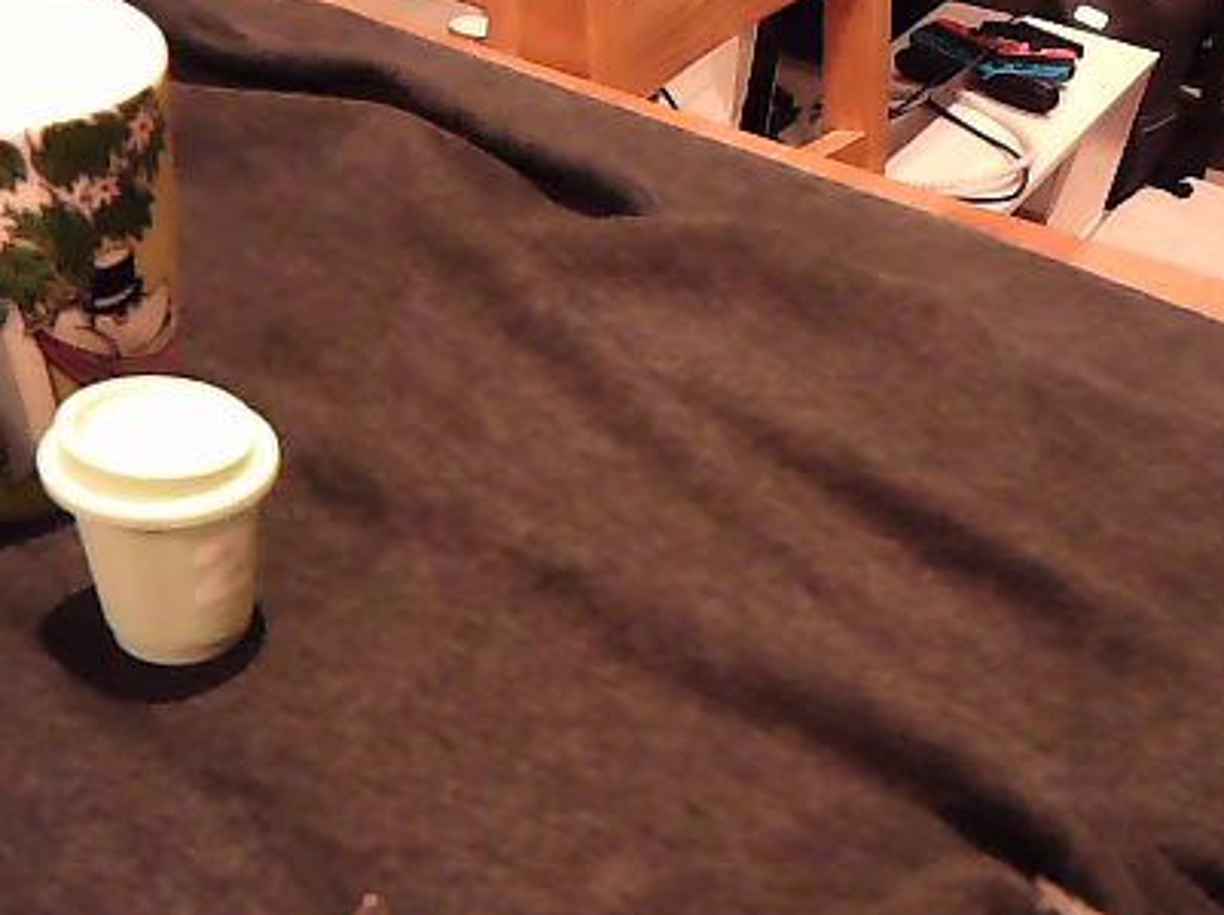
Input: Tapping the cup on its left edge sends it which way, toward the centre or away from the centre of the image?
Output: toward the centre
Input: Suppose another picture is butted against this photo's left edge. Is the cup nearer that shared border than the opposite edge?
Output: yes
